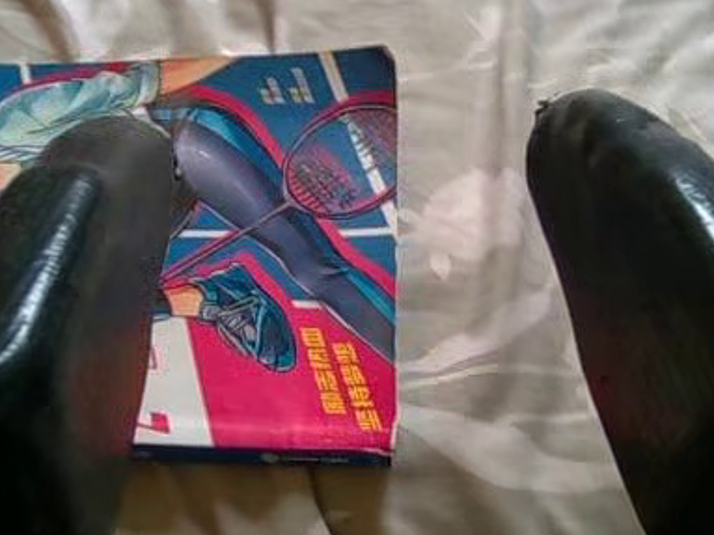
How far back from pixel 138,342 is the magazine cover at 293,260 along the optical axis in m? 0.155 metres
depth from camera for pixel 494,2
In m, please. 0.323 metres
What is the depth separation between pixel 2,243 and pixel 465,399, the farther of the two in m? 0.167 metres
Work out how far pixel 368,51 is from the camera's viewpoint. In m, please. 0.269 metres
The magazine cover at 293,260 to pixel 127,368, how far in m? 0.161 metres
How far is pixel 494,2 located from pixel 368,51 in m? 0.087 metres
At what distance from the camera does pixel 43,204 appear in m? 0.065 metres
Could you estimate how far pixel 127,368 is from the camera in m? 0.076 metres
